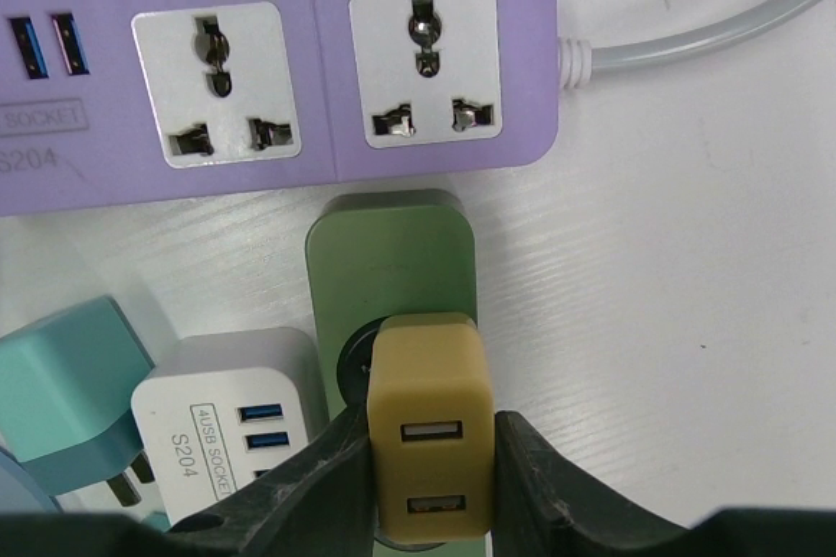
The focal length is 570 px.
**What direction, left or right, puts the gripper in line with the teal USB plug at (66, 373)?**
The answer is left.

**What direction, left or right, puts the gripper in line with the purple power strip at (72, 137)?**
The answer is left.

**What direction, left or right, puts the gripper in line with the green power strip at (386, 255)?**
The answer is left.

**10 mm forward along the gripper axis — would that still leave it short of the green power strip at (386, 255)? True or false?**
True

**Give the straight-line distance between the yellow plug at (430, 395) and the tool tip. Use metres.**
Looks like 0.034 m.

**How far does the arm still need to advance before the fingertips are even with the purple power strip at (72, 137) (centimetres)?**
The purple power strip at (72, 137) is 4.1 cm ahead.

